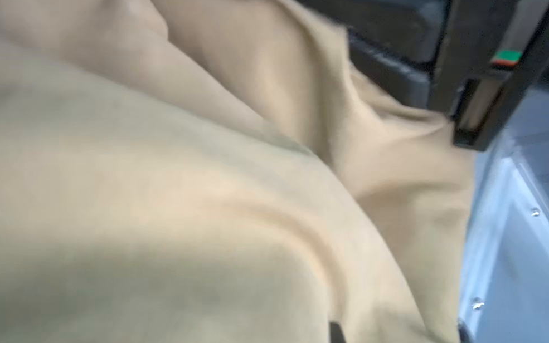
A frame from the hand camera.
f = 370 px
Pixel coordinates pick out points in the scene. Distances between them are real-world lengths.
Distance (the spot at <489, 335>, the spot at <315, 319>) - 307 millimeters
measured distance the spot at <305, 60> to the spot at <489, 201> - 308 millimeters
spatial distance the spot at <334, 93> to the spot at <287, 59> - 21 millimeters
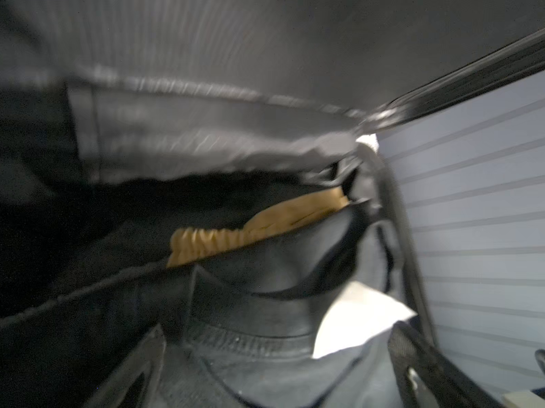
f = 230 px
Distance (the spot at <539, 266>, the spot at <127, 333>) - 623 millimeters
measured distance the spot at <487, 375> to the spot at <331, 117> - 658 millimeters
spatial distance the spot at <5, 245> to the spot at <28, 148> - 44 millimeters
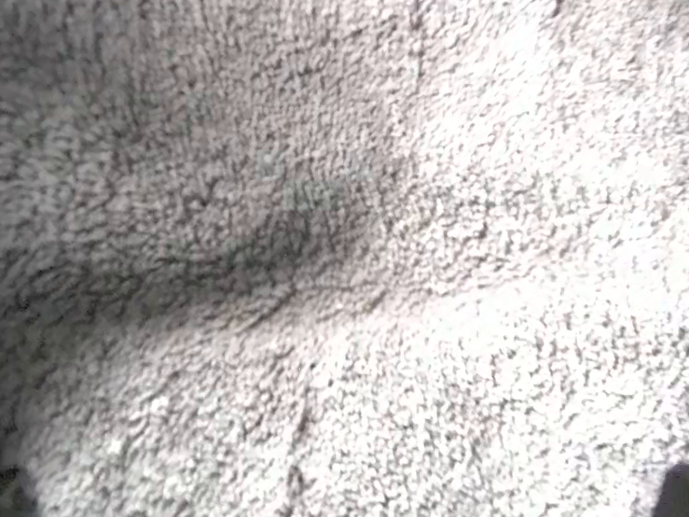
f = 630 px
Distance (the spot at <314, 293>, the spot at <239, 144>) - 34 millimeters
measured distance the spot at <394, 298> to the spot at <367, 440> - 30 millimeters
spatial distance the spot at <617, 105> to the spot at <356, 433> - 110 millimeters
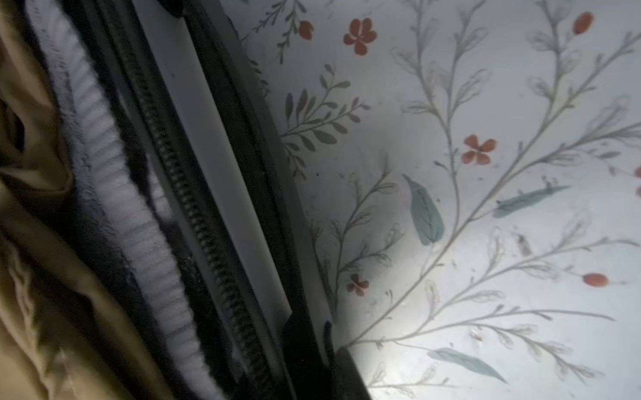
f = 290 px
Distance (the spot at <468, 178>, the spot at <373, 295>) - 74 millimeters
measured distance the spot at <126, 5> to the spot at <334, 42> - 109 millimeters
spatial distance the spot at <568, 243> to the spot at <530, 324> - 38 millimeters
